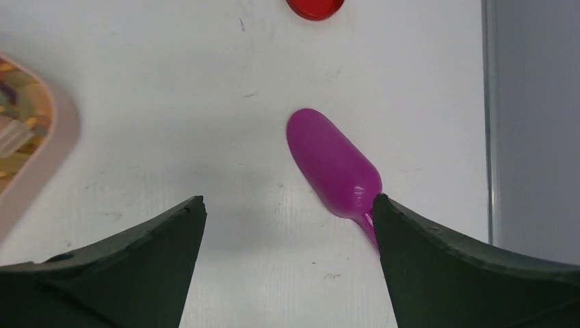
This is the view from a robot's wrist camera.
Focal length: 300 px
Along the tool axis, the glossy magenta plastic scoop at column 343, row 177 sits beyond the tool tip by 83 millimeters.
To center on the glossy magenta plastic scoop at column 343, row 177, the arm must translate right.
